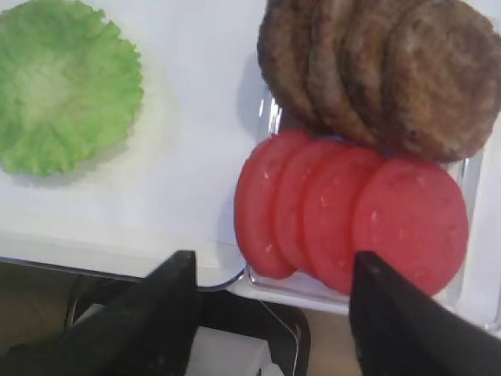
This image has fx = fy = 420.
[request] What two moves in the plane normal to the approach direction would put the TCP in line with the bright green ruffled lettuce leaf seen at column 61, row 82?
(A) right 136 mm, down 34 mm
(B) right 136 mm, up 34 mm
(C) left 136 mm, up 34 mm
(D) left 136 mm, down 34 mm
[reply] C
[request] Should the end effector go left or right so it's aligned with the tomato slices seen at column 360, row 213?
(A) right
(B) left
[reply] A
[request] How far ahead of your fingertips is the tomato slices seen at column 360, row 213, counting only the way the gripper faces?
(A) 103 mm
(B) 68 mm
(C) 154 mm
[reply] A
